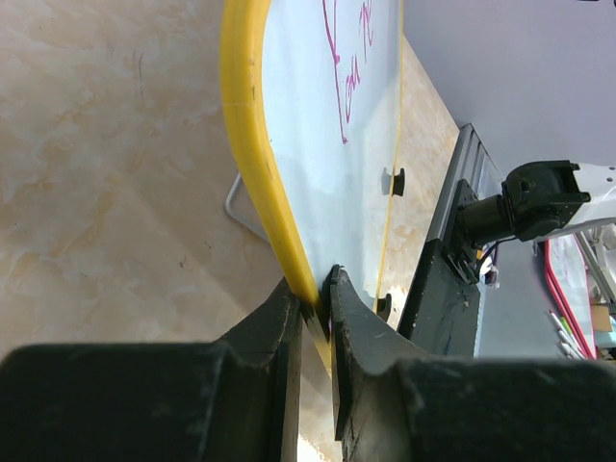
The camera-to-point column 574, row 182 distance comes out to forty-five centimetres.
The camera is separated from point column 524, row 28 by sixty-three centimetres.
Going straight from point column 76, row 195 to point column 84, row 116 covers five centimetres.
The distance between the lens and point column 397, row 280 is forty centimetres.
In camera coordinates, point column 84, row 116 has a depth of twenty-one centimetres.
